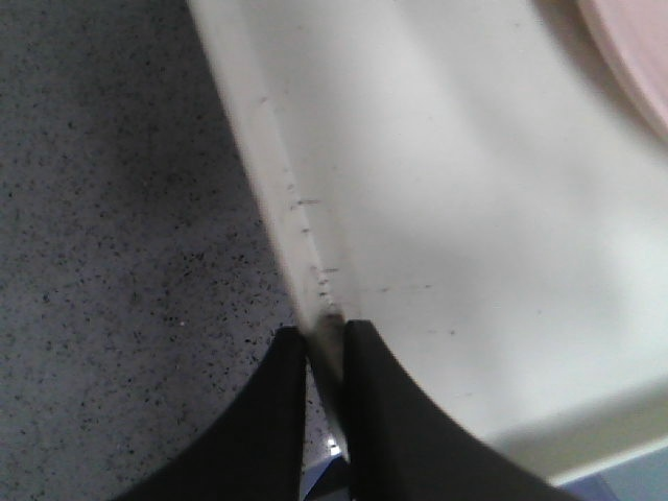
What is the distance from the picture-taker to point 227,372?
0.844 ft

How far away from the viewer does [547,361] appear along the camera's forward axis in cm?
12.7

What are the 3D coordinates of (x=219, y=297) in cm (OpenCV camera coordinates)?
(-5.1, 3.6, 26.0)

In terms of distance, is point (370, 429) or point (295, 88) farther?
point (295, 88)

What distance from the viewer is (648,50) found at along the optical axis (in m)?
0.111

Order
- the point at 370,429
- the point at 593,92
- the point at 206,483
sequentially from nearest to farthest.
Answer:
the point at 206,483 → the point at 370,429 → the point at 593,92

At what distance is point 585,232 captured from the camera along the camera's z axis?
127 mm

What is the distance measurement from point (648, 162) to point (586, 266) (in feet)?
0.094

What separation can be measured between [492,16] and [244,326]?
0.611 ft

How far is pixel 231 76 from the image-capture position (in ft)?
0.425

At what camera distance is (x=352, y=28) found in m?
0.127

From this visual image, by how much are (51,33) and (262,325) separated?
18.6 centimetres

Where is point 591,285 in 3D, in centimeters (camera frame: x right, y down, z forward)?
(6.6, 1.4, 12.7)

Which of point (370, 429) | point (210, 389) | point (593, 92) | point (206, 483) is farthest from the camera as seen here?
point (210, 389)

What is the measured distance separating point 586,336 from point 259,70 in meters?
0.105

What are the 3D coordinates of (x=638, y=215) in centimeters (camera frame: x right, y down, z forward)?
(7.6, -0.3, 12.5)

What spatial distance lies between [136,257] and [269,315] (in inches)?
2.90

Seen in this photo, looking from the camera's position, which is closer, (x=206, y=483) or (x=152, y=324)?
(x=206, y=483)

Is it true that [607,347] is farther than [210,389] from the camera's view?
No

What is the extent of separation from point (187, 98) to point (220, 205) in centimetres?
5.9

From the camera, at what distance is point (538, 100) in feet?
0.408

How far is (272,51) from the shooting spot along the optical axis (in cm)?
13.0

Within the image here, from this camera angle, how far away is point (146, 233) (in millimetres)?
263
